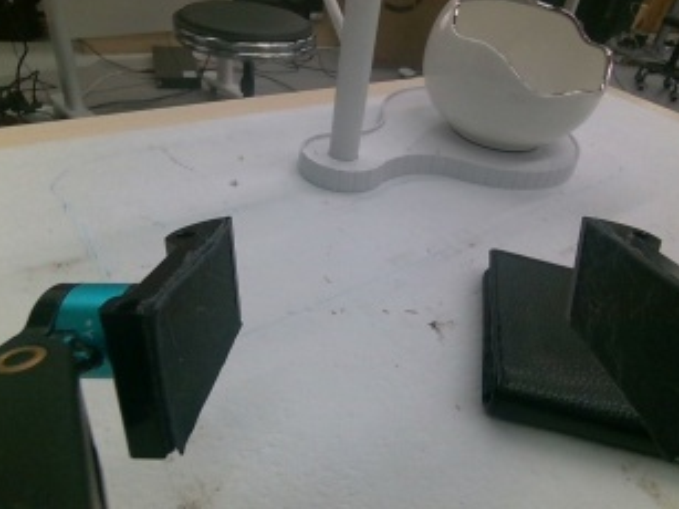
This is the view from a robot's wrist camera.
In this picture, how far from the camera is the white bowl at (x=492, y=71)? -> Approximately 31.3 centimetres.
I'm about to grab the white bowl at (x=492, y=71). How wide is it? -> Approximately 12.2 centimetres.
